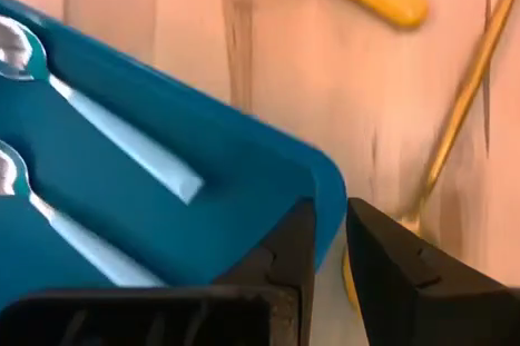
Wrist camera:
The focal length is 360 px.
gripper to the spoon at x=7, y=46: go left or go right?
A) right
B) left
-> B
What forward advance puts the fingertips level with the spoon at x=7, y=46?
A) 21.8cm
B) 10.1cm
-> B
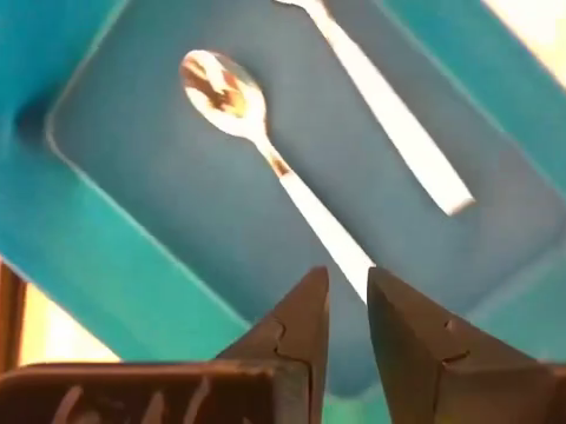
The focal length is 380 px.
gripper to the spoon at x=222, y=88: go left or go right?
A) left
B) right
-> A
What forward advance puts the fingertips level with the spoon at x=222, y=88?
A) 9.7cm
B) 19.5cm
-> A
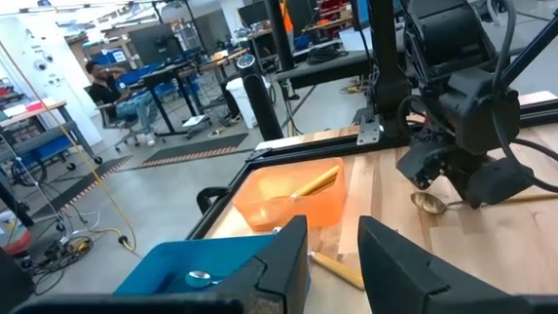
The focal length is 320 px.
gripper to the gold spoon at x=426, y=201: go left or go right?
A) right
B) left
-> A
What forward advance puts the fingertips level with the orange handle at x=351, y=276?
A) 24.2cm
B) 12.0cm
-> A
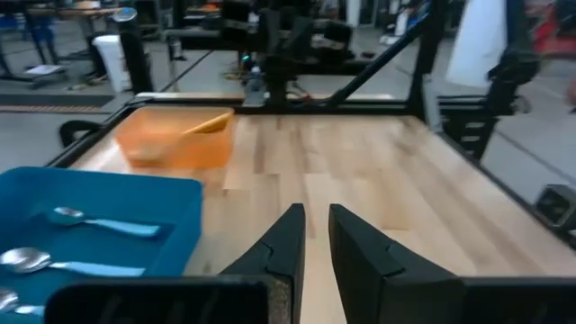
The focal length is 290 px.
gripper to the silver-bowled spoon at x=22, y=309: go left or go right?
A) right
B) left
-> B
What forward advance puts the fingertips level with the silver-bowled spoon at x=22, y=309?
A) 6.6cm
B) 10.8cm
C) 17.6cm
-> B
